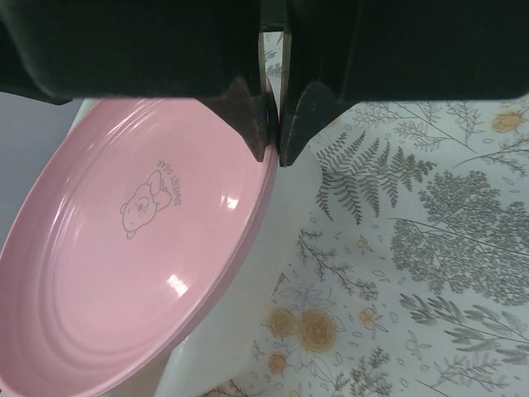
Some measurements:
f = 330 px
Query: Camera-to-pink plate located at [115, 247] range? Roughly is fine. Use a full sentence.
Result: Relative to the camera, the pink plate located at [115, 247] sits at a depth of 178 mm.
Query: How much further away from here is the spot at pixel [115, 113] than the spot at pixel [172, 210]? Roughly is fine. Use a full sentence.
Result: The spot at pixel [115, 113] sits deeper in the scene than the spot at pixel [172, 210], by 66 mm.
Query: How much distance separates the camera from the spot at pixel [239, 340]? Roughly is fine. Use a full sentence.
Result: Measured from the camera, the spot at pixel [239, 340] is 314 mm away.
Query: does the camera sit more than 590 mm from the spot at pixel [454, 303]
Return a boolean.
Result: false
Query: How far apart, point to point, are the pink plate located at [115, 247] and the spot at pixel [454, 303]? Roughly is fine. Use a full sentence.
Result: The pink plate located at [115, 247] and the spot at pixel [454, 303] sit about 249 mm from each other.
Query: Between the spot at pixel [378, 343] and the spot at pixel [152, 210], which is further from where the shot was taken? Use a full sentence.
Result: Looking at the spot at pixel [152, 210] and the spot at pixel [378, 343], the one further back is the spot at pixel [378, 343].
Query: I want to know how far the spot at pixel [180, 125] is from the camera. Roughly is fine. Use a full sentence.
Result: The spot at pixel [180, 125] lies at roughly 198 mm from the camera.
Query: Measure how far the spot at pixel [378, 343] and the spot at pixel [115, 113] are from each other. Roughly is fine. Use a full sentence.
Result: A string stretched from the spot at pixel [378, 343] to the spot at pixel [115, 113] would measure 280 mm.
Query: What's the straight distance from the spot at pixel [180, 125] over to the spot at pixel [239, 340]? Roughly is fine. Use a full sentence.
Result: The distance of the spot at pixel [180, 125] from the spot at pixel [239, 340] is about 219 mm.
